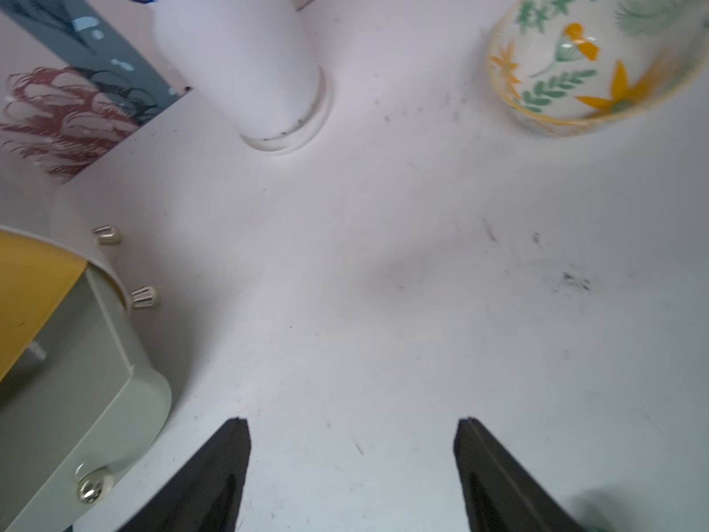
**Question:** What's the length of the vector from the bowl at (590, 69) to the surface at (589, 89)? Tell me briefly.
**Answer:** From the bowl at (590, 69) to the surface at (589, 89) it is 17 mm.

**Question:** What's the length of the vector from the table at (382, 299) to the surface at (270, 341)? Tell me briefly.
**Answer:** From the table at (382, 299) to the surface at (270, 341) it is 115 mm.

**Question:** What's the length of the vector from the surface at (490, 472) to the surface at (383, 188)? Tell me briefly.
**Answer:** From the surface at (490, 472) to the surface at (383, 188) it is 242 mm.

